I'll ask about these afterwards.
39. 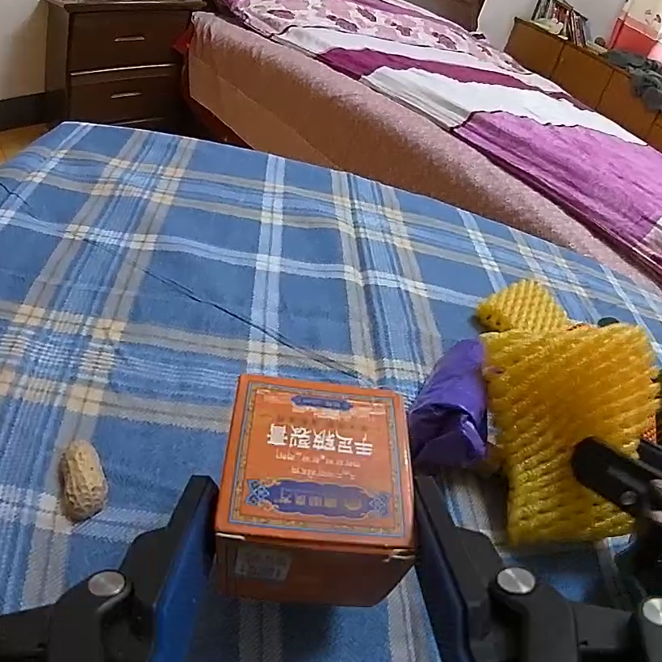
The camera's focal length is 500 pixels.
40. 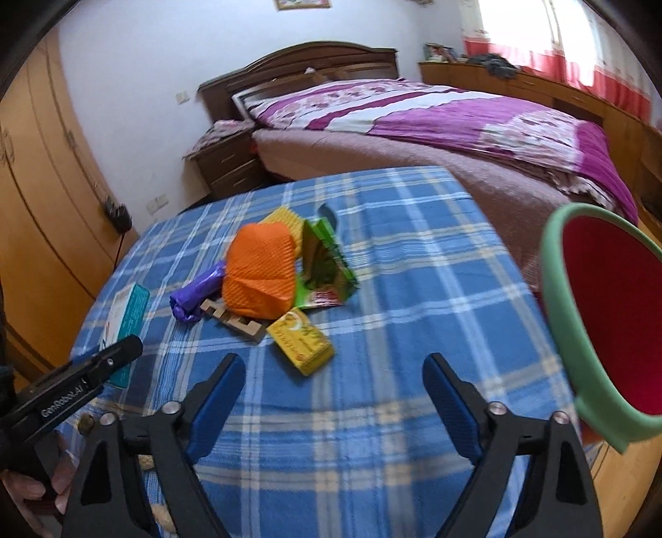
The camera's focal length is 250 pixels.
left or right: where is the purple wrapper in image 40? left
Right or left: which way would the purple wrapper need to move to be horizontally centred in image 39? left
